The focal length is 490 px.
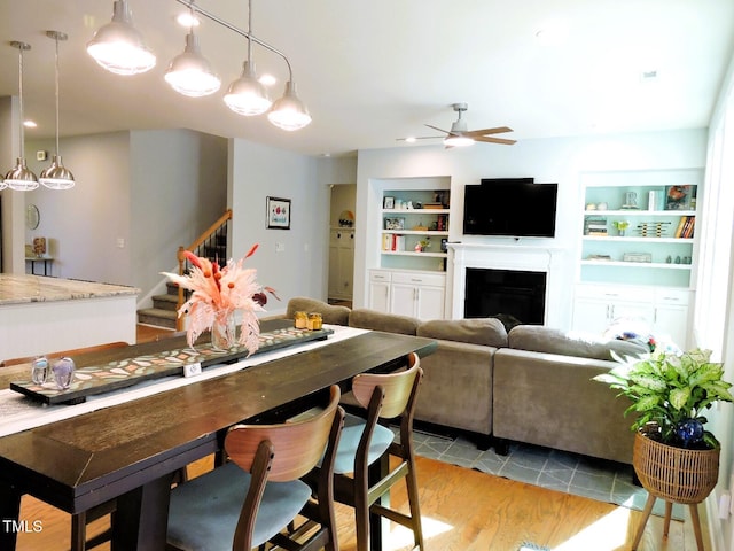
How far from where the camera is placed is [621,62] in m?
3.57

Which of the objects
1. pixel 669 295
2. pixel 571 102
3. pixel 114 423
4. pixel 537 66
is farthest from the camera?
pixel 669 295

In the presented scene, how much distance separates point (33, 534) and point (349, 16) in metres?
3.13

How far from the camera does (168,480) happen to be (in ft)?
4.25

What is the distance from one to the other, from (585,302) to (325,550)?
17.3 ft

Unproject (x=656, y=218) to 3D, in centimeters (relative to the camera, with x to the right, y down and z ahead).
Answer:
(358, -70, 605)

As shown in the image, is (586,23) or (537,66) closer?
(586,23)

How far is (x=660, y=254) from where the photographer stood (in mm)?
6070

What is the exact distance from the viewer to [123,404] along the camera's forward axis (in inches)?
58.3

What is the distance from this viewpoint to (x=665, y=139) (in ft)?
18.4

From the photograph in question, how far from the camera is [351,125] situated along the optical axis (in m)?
5.82

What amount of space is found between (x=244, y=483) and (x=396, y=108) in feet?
13.6

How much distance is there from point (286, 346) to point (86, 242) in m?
6.43

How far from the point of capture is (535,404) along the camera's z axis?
3.07 m

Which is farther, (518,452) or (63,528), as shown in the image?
(518,452)

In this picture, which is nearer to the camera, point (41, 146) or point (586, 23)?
point (586, 23)

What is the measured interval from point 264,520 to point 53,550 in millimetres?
1319

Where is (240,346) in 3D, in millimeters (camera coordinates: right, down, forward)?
(-558, 311, 2154)

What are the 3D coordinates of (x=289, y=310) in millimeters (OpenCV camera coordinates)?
(-623, 281, 3936)

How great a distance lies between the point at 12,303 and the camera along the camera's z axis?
3.06m

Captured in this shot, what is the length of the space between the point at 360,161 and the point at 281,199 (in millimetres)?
1391

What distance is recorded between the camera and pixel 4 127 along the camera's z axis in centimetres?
492

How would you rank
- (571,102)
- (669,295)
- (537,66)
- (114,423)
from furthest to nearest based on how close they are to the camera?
1. (669,295)
2. (571,102)
3. (537,66)
4. (114,423)
